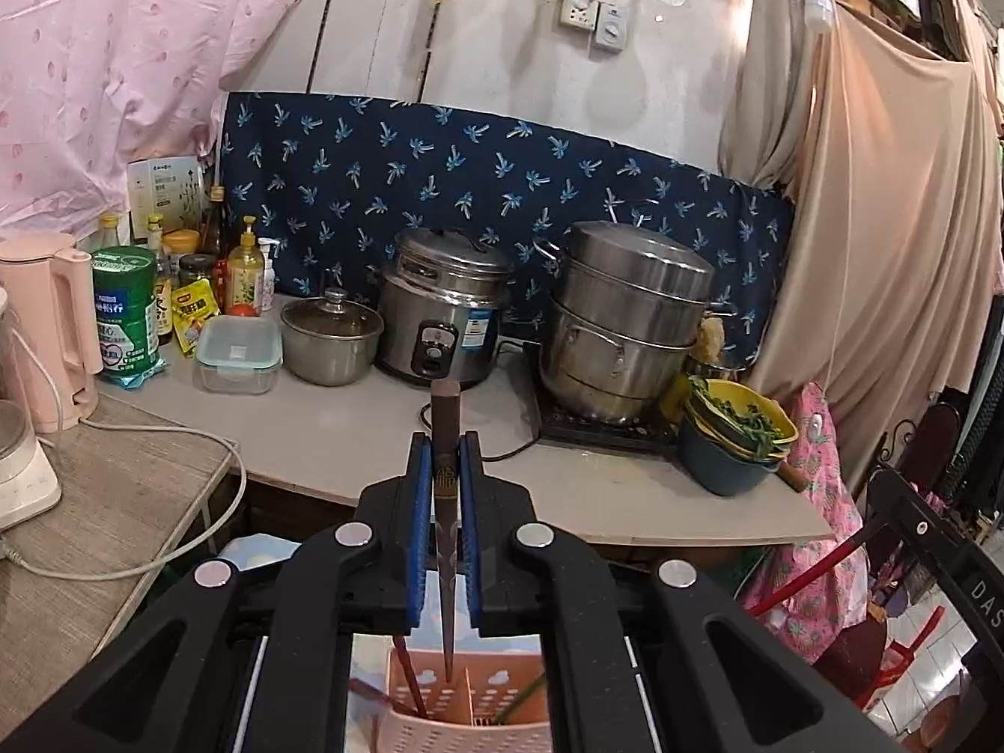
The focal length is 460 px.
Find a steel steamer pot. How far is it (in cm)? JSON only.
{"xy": [632, 293], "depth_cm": 67.3}
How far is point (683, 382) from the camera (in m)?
0.831
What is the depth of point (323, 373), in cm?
78.2
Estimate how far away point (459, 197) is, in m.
0.996
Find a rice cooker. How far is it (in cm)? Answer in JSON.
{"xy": [445, 290], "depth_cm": 78.8}
